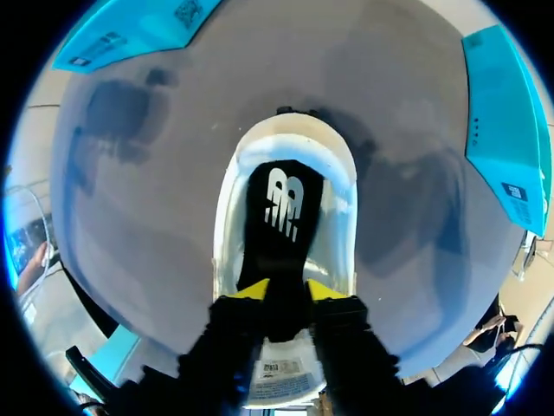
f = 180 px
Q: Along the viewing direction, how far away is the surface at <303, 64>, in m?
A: 0.143 m
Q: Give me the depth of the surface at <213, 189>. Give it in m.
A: 0.179 m
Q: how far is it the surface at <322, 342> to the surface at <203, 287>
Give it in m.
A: 0.206 m
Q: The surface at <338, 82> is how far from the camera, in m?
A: 0.149 m
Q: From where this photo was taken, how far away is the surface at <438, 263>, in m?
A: 0.209 m
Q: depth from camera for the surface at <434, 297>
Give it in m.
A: 0.231 m
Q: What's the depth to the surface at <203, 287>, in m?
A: 0.214 m
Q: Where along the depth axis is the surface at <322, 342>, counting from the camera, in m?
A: 0.061 m
